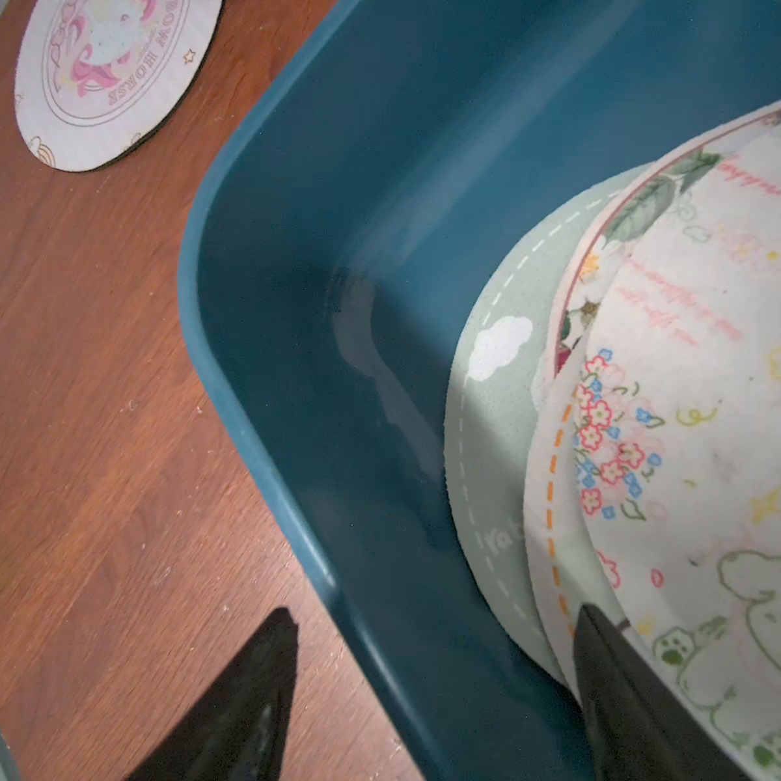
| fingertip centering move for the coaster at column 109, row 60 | 7.8 inches left, 5.2 inches up |
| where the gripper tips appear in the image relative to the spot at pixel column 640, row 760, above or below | above |
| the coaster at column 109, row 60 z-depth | 10.2 inches |
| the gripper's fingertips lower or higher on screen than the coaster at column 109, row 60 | lower |
